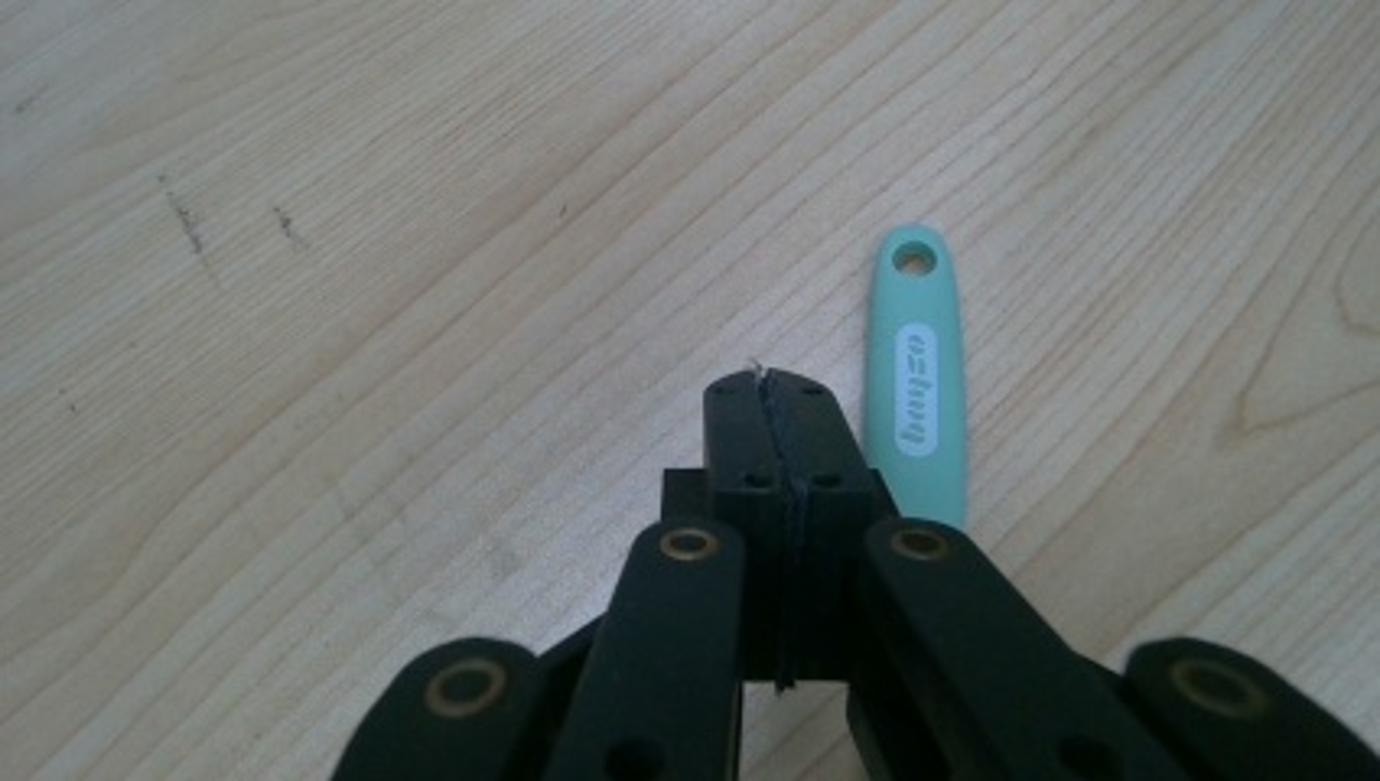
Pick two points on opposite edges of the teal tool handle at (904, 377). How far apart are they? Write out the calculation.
Actual span ≈ 1.6 cm
Edge pixels: (867, 377), (961, 377)
Apparent span = 961 - 867 = 94 px
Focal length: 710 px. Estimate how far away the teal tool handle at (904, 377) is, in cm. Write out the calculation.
Distance = focal length · actual span / apparent span = 710 · 1.6 / 94 = 12.1 cm
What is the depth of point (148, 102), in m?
0.189
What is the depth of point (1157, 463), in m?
0.122
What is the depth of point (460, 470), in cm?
14.3
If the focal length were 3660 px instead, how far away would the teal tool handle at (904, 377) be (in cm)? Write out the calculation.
Distance = focal length · actual span / apparent span = 3660 · 1.6 / 94 = 62.3 cm
